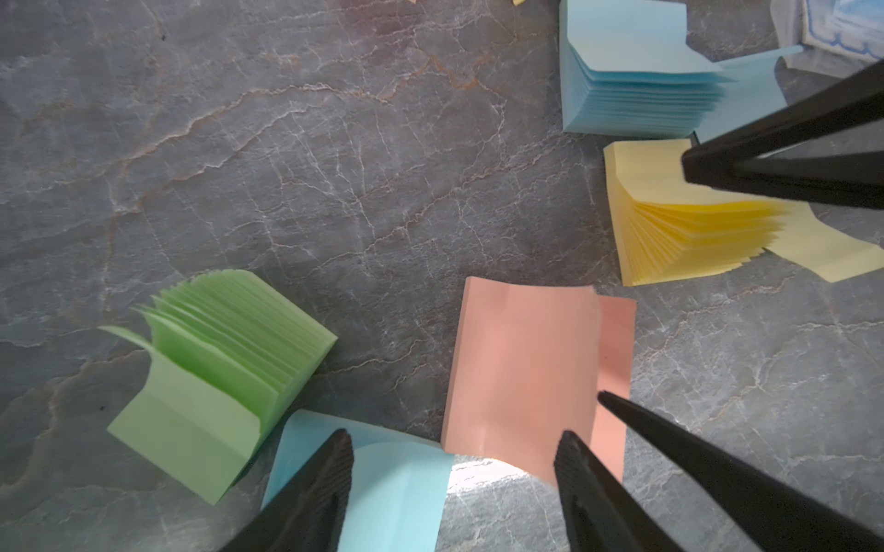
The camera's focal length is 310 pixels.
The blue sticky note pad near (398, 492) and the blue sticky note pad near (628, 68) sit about 21 centimetres from each other.
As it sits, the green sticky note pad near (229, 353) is 5 centimetres tall.
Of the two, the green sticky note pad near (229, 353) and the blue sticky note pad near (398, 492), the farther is the blue sticky note pad.
